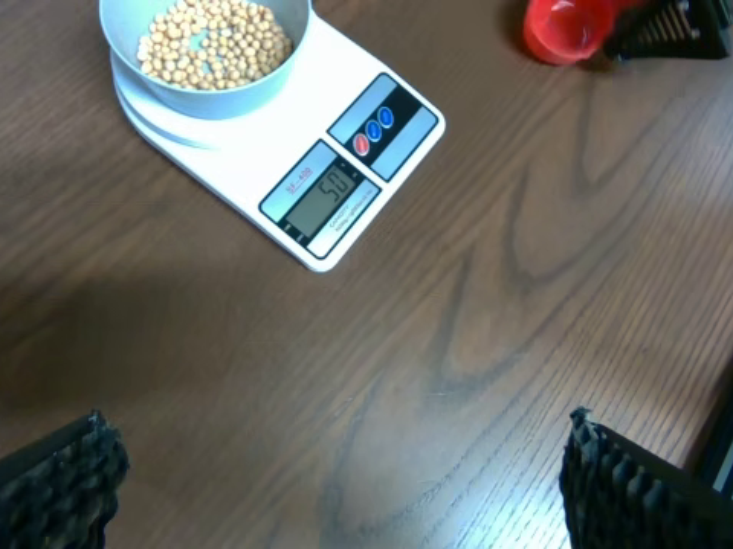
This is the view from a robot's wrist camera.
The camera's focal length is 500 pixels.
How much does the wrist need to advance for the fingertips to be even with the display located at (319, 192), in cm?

Approx. 25 cm.

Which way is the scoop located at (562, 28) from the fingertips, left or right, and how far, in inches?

7 in right or so.

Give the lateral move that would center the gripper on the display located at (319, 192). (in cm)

Best guess: 2 cm left.

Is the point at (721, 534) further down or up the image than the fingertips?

The point at (721, 534) is further down in the image.

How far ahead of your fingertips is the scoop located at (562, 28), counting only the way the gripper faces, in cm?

Around 37 cm forward.

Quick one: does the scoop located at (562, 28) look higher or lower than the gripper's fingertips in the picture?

In the picture, the scoop located at (562, 28) appears higher than the gripper's fingertips.

